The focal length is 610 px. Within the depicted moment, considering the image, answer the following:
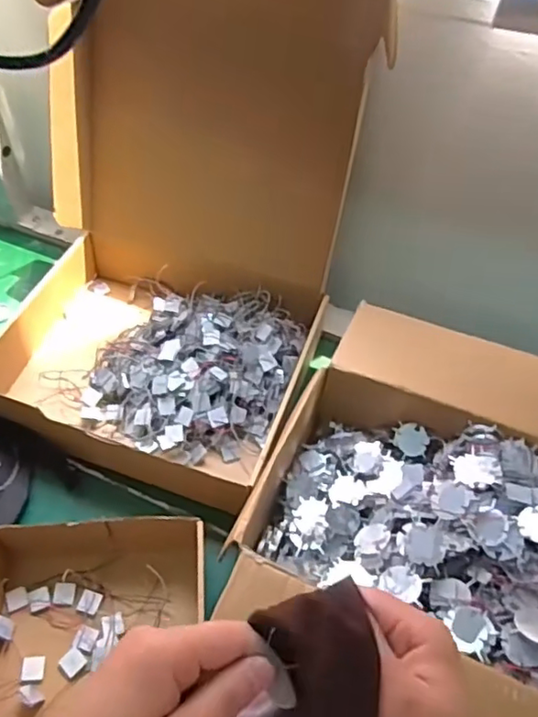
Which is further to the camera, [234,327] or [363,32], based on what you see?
[234,327]

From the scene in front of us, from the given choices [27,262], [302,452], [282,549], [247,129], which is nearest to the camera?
[282,549]

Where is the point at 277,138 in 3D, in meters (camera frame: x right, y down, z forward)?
(0.010, -0.285, 0.799)

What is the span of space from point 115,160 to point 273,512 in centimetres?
52.9

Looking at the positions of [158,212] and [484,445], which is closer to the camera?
[484,445]

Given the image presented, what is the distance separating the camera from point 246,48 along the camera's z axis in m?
0.740

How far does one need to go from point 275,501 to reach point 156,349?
280 millimetres

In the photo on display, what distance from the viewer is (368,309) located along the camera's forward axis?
2.240ft

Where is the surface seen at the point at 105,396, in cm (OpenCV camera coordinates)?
(-20.2, 4.7, 73.8)

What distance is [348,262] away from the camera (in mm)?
849

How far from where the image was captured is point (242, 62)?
750 mm

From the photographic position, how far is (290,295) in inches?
34.98

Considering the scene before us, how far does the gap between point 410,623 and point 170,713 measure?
11.3cm

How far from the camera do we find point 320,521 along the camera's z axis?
1.806 feet

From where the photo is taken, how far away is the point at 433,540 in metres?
0.508

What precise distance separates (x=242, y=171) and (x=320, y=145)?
0.384ft

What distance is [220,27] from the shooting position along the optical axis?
72.9cm

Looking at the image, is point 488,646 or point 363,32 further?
point 363,32

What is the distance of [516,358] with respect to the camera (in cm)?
67.2

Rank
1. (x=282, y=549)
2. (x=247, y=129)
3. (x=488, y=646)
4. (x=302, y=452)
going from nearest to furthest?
1. (x=488, y=646)
2. (x=282, y=549)
3. (x=302, y=452)
4. (x=247, y=129)

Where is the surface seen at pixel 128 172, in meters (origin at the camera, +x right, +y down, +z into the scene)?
(-0.193, -0.255, 0.831)

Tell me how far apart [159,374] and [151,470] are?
0.410 feet

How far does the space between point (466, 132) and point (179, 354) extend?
1.356ft
